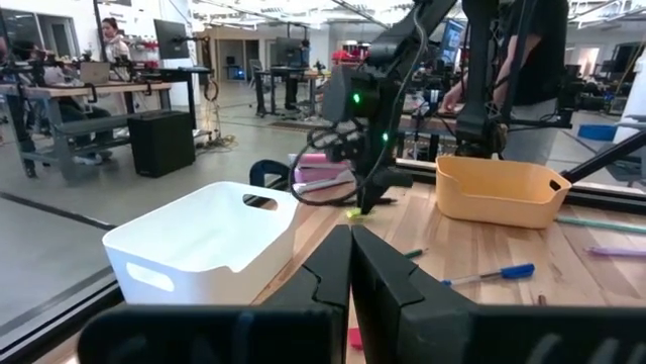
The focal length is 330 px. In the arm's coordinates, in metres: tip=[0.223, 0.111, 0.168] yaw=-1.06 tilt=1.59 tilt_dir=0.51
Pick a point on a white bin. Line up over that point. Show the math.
White bin: pixel (200, 253)
Spot straight below the gripper: below the picture
Error right in the picture ≈ -0.174 m
Error up in the picture ≈ 0.290 m
Picture right, in the arm's axes = (cos(yaw), sin(yaw)) = (cos(-1.06), sin(-1.06)) = (0.489, -0.872)
Picture up, in the arm's axes = (-sin(yaw), cos(yaw)) = (0.872, 0.489)
Move = error right × picture right + error up × picture up = -0.174 × (0.489, -0.872) + 0.290 × (0.872, 0.489) = (0.168, 0.294) m
Goal = tip + move = (0.223, 0.111) + (0.168, 0.294) = (0.391, 0.405) m
Distance to move = √(0.168² + 0.294²) = 0.339 m
Already lined up (within 0.02 m)? 0.339 ≥ 0.02, so no
